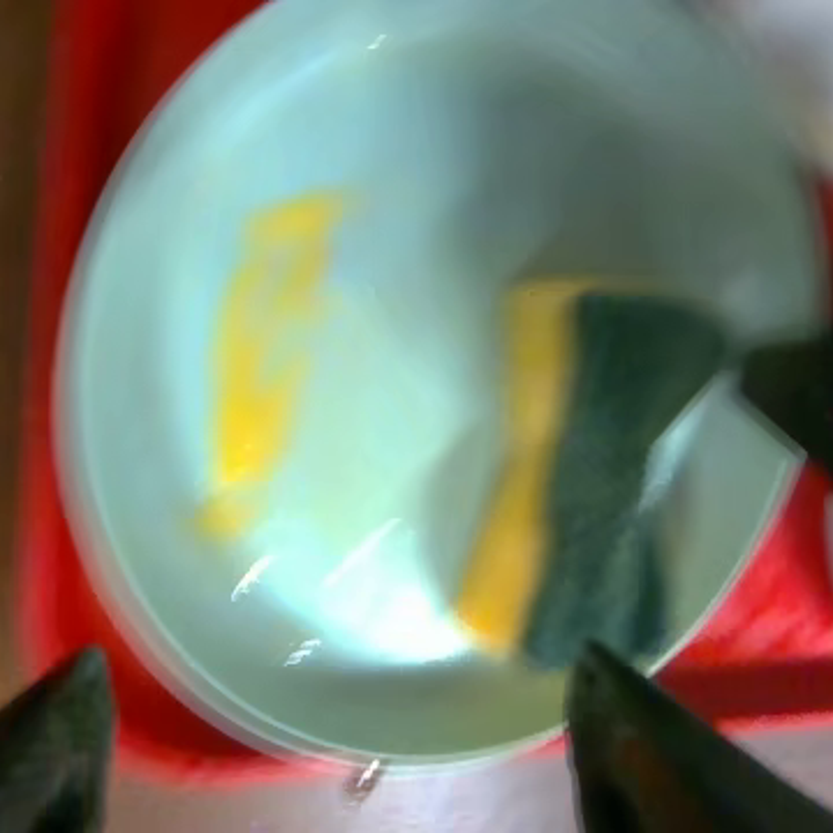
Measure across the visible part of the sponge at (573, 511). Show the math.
True size ≈ 8.6 cm
Endpoints: (540, 662), (623, 292)
Apparent size = √((623 - 540)² + (662 - 292)²) = 379 px
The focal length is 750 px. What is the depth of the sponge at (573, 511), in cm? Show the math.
Depth = focal length × true size / apparent size = 750 × 8.6 / 379 = 17.0 cm
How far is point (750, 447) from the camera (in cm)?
21.4
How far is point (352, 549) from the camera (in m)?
0.189
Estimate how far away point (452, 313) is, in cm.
18.4
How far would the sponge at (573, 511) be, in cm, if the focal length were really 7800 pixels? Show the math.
Depth = focal length × true size / apparent size = 7800 × 8.6 / 379 = 177.0 cm
